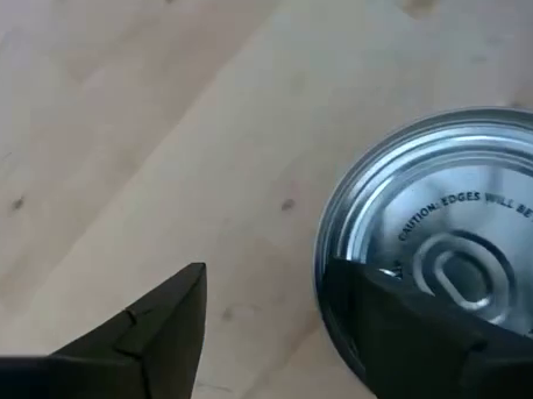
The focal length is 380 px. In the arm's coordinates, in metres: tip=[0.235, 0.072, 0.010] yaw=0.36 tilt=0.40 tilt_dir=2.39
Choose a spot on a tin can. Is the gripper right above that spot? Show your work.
Tin can: at (468, 262)
Spot straight below the gripper: (279, 262)
Offset right in the image ≈ 0.057 m
Offset up in the image ≈ 0.003 m
Image right, in the arm's axes = (cos(yaw), sin(yaw)) = (cos(0.36), sin(0.36)) = (0.936, 0.352)
Image up, in the arm's axes = (-sin(yaw), cos(yaw)) = (-0.352, 0.936)
Move = offset right × image right + offset up × image up = 0.057 × (0.936, 0.352) + 0.003 × (-0.352, 0.936) = (0.052, 0.023) m
New position = tip + move = (0.235, 0.072) + (0.052, 0.023) = (0.287, 0.095) m
Length of the move = √(0.052² + 0.023²) = 0.057 m
Lined up (within 0.02 m)? 0.057 ≥ 0.02, so no
